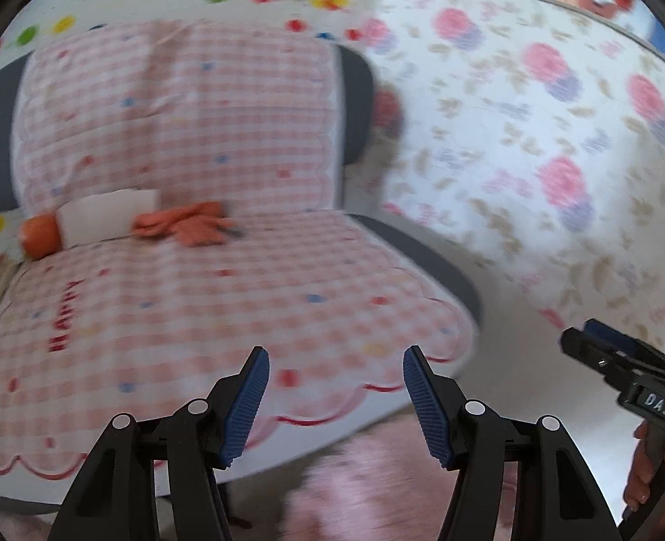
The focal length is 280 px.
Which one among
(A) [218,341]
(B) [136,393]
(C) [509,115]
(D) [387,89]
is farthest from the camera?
(D) [387,89]

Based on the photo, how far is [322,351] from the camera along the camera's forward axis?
22.9 centimetres

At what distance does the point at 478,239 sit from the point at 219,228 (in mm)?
540

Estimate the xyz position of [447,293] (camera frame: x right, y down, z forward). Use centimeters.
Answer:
(15.1, 2.8, 34.1)

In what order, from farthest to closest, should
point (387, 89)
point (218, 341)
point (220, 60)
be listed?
point (387, 89)
point (220, 60)
point (218, 341)

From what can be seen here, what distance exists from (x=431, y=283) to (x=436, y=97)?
0.502 metres

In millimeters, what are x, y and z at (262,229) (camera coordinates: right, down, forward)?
(-106, -64, 414)

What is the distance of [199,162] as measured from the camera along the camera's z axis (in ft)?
1.229

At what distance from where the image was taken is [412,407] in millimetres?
228

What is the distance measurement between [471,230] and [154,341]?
0.635 meters

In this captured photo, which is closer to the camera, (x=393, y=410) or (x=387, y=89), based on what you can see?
(x=393, y=410)

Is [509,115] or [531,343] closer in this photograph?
[509,115]

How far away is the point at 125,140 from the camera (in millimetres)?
279

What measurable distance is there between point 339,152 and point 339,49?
223mm

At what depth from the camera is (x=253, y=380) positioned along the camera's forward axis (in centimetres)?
9.2

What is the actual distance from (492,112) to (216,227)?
600mm

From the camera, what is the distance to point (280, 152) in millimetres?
441

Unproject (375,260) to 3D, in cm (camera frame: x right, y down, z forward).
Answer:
(6.1, -1.5, 38.5)

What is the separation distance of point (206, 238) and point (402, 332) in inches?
10.18

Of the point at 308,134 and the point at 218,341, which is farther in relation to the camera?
the point at 308,134

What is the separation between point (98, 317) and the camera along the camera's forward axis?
0.594 ft

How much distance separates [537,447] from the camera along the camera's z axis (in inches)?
1.95

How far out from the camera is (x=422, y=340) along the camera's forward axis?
268mm
